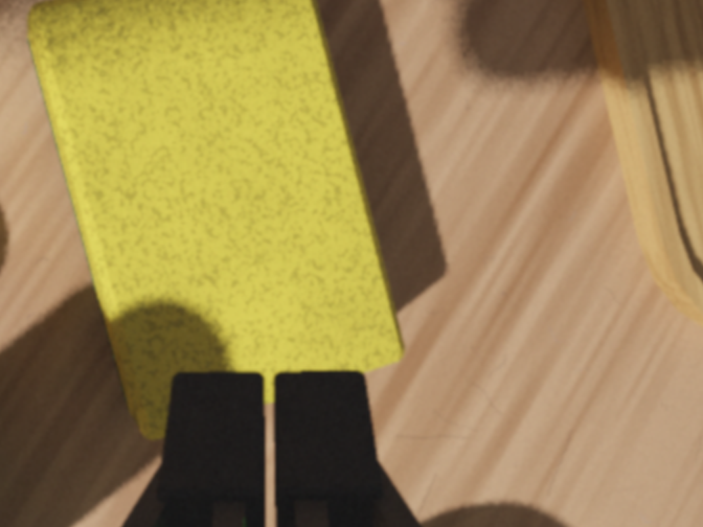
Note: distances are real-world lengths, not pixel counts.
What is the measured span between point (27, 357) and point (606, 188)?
16.1 centimetres

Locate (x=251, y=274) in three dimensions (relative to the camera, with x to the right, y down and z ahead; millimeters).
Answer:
(-22, 3, 221)

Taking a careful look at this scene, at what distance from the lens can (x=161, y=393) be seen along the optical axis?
0.708 feet

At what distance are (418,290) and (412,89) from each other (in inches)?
2.09

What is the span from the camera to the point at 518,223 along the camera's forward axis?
277 millimetres

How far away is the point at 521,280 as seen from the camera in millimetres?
278

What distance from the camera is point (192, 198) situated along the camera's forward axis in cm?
21.6

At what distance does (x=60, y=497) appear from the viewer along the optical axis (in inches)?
9.48

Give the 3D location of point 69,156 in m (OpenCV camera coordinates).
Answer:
(-0.060, -0.023, 0.209)

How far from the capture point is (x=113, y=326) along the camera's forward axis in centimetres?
21.4

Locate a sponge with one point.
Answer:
[213,177]

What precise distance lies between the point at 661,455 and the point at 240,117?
158 mm

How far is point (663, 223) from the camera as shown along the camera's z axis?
10.96 inches

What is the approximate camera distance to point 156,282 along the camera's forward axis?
21.5 cm
